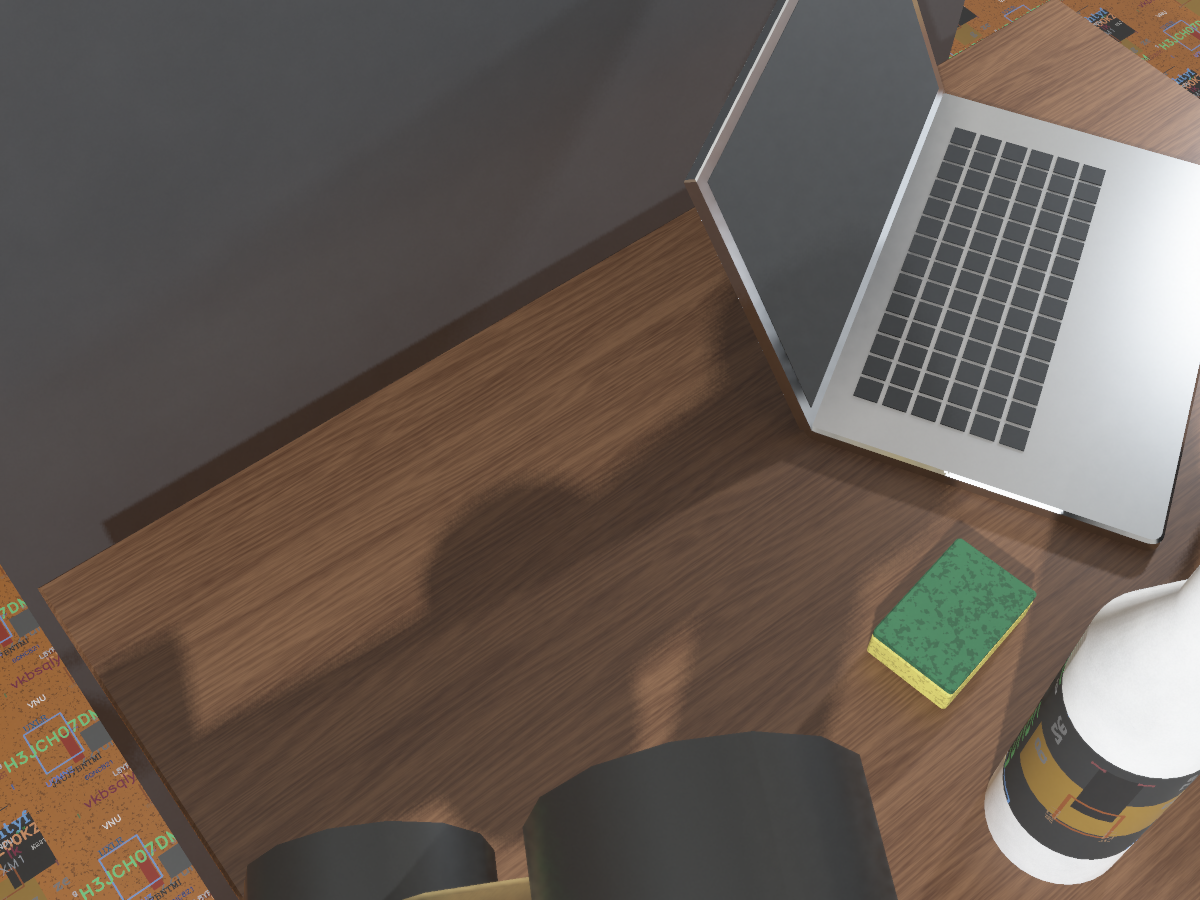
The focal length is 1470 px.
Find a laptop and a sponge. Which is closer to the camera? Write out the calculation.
Laptop: at (957, 272), depth ≈ 100.0 cm
Sponge: at (950, 622), depth ≈ 83.4 cm
Compare the depths: 83.4 < 100.0
Closer to the camera: sponge
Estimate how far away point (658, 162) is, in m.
1.145
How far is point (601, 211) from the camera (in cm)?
114.1
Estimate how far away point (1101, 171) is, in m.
1.055
